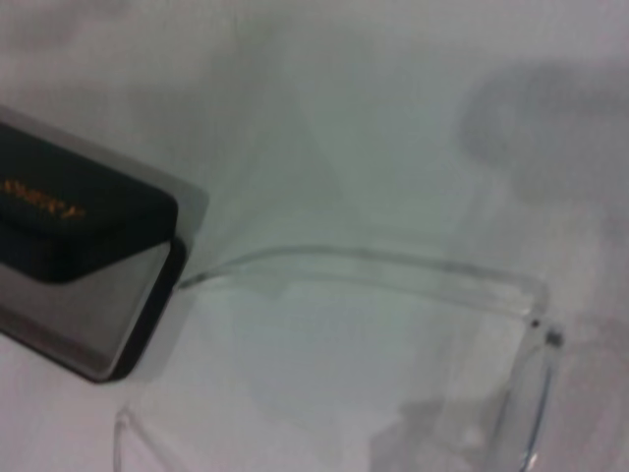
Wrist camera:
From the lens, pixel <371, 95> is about 238 mm away.
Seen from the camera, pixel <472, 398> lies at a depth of 213 mm.
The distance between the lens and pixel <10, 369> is 270 mm.
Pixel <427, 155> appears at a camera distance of 229 mm.
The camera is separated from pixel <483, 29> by 230 mm.
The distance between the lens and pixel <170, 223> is 243 mm.
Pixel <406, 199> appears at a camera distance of 229 mm.
